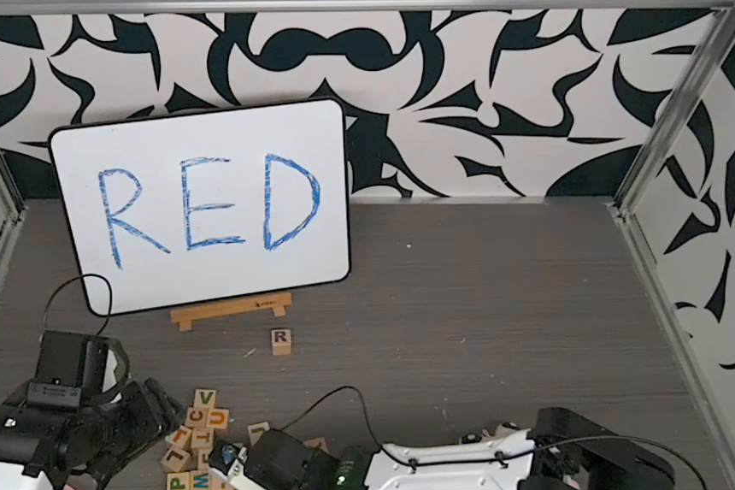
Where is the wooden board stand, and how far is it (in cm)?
(185, 316), 101.5 cm
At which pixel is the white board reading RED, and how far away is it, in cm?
(186, 209), 95.3 cm
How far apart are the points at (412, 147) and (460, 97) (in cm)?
12.7
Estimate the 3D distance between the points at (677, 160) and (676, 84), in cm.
13.9
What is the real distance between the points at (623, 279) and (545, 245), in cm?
14.4
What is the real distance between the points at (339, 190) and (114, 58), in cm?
42.0
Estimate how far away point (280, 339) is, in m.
1.01
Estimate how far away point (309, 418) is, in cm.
79.8
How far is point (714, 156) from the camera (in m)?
1.03
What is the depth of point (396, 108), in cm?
112.3
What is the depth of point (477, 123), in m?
1.15
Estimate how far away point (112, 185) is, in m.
0.92
